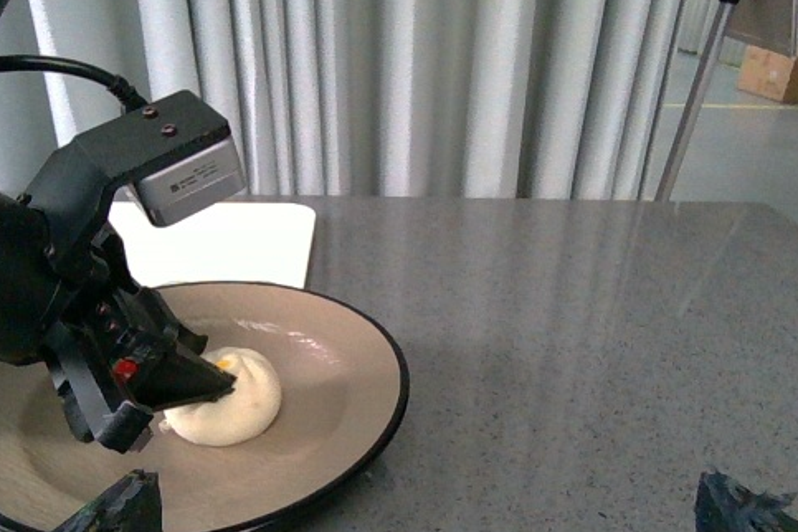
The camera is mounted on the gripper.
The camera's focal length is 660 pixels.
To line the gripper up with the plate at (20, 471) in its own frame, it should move 15.6cm left and 12.1cm down.
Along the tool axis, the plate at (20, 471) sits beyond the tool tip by 14.1cm.
